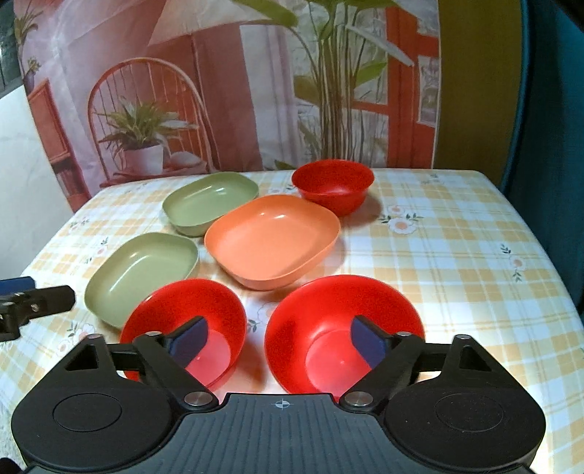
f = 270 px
Locate an orange plate and estimate the distance from the camera (cm).
Answer: (272,240), 35.2 centimetres
